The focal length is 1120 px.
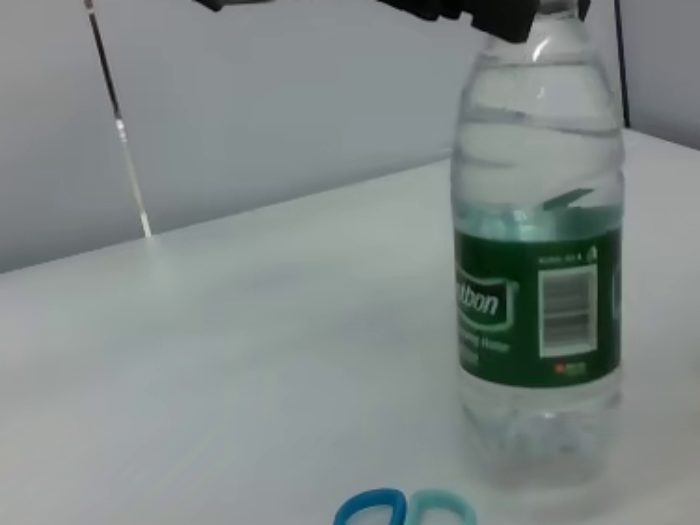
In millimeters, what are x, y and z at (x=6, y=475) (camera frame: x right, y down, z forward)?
(-157, 98, 520)

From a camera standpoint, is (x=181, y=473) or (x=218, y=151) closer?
(x=181, y=473)

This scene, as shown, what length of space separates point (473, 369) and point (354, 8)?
0.483 meters

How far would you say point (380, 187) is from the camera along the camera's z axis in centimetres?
86.1

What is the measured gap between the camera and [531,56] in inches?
14.82

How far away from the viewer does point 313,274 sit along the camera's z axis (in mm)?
705

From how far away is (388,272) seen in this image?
68.6 cm

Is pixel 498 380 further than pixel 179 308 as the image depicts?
No

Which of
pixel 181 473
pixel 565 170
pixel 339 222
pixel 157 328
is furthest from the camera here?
pixel 339 222

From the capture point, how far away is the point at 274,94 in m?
0.850

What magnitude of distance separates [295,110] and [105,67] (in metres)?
0.144

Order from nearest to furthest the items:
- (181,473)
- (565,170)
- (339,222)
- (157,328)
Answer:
(565,170)
(181,473)
(157,328)
(339,222)

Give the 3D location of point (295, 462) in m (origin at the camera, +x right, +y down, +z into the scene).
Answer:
(-0.024, 0.087, 0.487)

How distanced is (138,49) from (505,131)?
0.488 meters

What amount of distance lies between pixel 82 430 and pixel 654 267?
0.317 metres

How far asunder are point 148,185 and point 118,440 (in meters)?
0.344

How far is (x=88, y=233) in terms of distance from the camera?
84.4 cm

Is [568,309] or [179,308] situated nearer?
[568,309]

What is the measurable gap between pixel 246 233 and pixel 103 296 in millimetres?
123

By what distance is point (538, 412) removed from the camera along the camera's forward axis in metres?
0.412

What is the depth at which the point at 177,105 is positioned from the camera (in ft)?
2.731

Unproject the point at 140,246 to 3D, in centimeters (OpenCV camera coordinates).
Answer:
(-15.2, -1.1, 82.0)

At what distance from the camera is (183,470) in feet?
1.633
